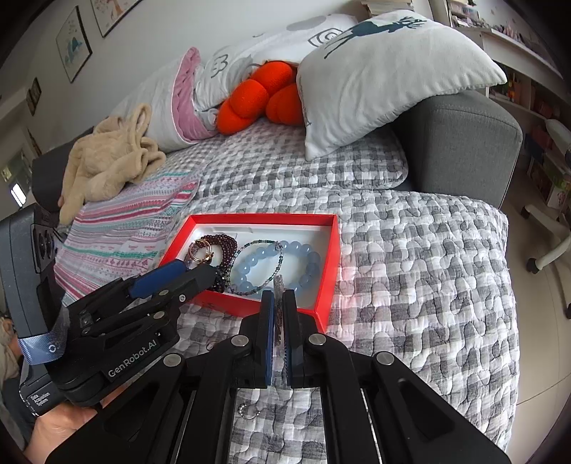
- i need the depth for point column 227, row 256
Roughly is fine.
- ~22 cm
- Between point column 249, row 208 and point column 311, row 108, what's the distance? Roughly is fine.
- ~21 cm
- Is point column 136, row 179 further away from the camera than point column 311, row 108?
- yes
